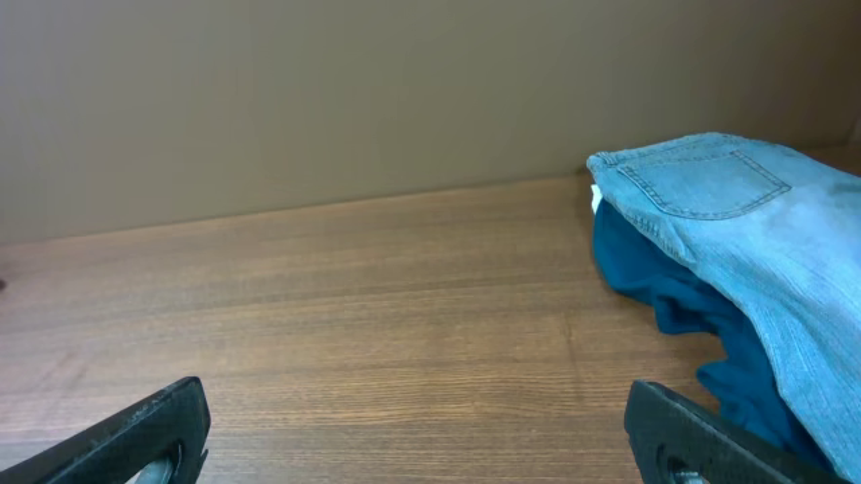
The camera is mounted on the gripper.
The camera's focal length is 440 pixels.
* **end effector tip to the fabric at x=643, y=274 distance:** 339 millimeters
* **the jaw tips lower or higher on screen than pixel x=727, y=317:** lower
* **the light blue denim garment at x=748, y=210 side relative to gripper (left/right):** right
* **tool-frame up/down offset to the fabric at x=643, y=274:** 111 millimeters down
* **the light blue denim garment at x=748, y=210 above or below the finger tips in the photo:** above
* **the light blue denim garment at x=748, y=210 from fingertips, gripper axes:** 285 millimeters right, 63 millimeters down, 292 millimeters forward
